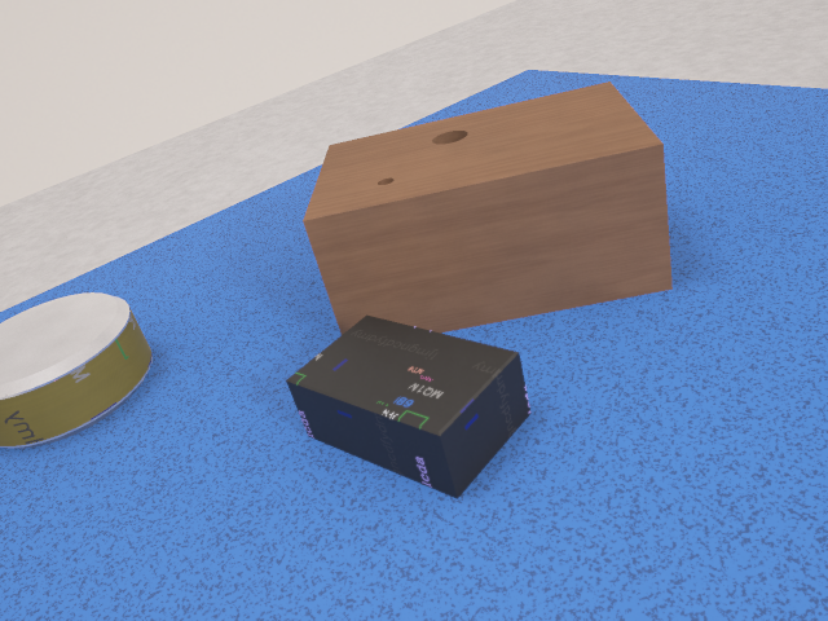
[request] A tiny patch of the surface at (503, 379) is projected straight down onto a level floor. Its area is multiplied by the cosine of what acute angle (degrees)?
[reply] 89
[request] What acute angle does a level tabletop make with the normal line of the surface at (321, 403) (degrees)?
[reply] 0
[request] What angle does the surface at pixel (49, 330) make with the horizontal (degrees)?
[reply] 0
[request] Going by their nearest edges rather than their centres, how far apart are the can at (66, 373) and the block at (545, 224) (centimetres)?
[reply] 10
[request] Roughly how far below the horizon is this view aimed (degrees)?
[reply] 30
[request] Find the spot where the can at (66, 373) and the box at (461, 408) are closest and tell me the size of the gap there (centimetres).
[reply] 10
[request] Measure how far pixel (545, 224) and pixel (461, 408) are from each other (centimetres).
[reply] 10
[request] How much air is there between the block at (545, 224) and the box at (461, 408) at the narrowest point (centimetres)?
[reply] 2
